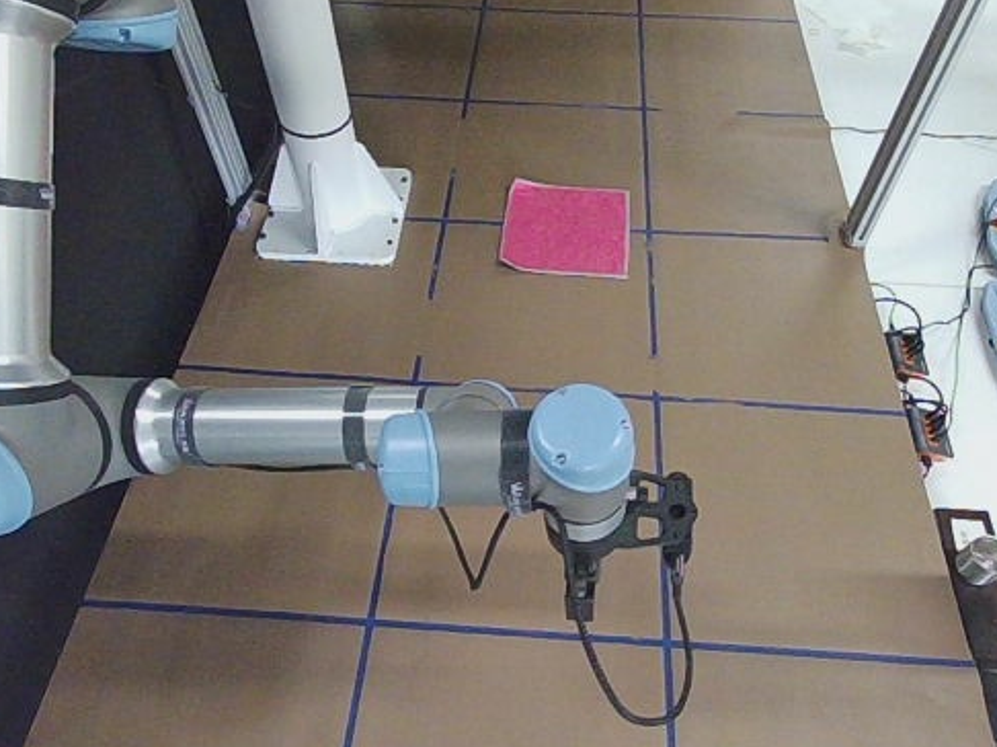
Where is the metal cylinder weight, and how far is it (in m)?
(981, 561), 1.081 m
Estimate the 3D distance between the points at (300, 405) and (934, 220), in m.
1.50
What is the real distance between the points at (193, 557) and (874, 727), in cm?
93.0
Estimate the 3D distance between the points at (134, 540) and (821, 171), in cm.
145.1
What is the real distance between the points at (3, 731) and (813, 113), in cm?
186.5
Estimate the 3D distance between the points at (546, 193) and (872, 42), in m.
1.18
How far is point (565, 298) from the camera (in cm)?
135.7
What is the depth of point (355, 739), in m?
0.94
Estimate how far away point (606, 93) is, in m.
1.73
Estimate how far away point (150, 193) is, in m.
1.31
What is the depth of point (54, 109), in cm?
57.7
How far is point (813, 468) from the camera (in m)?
1.16
